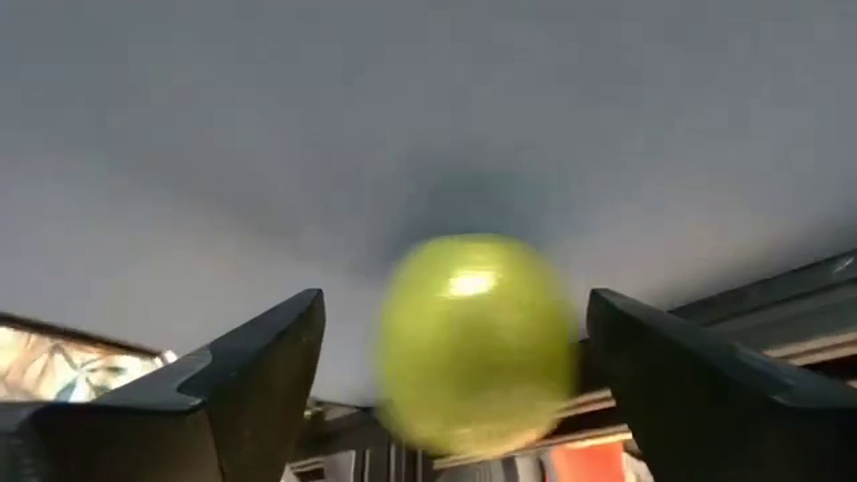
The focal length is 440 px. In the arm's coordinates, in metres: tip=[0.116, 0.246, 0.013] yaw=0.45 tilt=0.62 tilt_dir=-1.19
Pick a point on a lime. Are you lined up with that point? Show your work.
Lime: at (476, 340)
Where the gripper would land, going straight down: (469, 316)
Error right in the image ~ 0.001 m
Error up in the image ~ 0.009 m, after correcting for the viewing angle (in raw pixels, the point is below the landing spot)
Image right, in the arm's axes = (cos(yaw), sin(yaw)) = (cos(0.45), sin(0.45)) = (0.900, 0.435)
Image up, in the arm's axes = (-sin(yaw), cos(yaw)) = (-0.435, 0.900)
Move = error right * image right + error up * image up = 0.001 * (0.900, 0.435) + 0.009 * (-0.435, 0.900) = (-0.003, 0.009) m
Target = tip + move = (0.116, 0.246) + (-0.003, 0.009) = (0.113, 0.255) m
Distance to move = sqrt((-0.003)**2 + 0.009**2) = 0.009 m
Lined up (within 0.02 m)? 0.009 < 0.02, so yes
